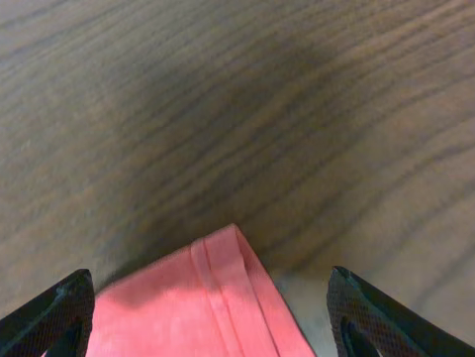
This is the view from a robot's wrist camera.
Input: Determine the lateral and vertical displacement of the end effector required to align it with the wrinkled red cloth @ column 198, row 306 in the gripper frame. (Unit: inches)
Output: left: 0.1 inches; down: 1.1 inches
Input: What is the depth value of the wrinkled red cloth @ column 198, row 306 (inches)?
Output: approx. 5.0 inches
